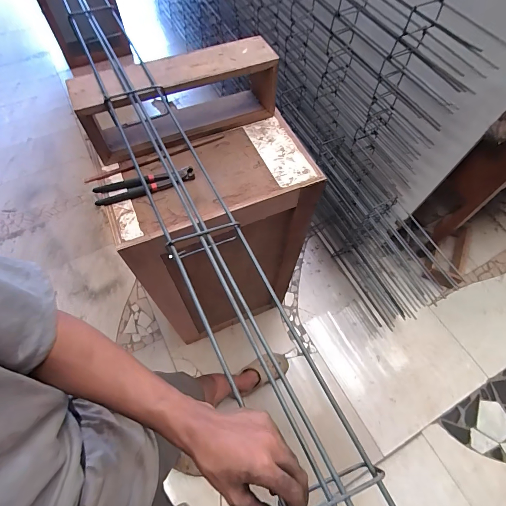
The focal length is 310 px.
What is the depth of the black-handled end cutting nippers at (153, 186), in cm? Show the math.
Opposite edges: (97, 200), (195, 176)
True span ≈ 22.7 cm
Span in the image = √((195 − 97)² + (200 − 176)²) = 101 px
Depth = focal length × true span / span in the image = 310 × 22.7 / 101 = 69.7 cm
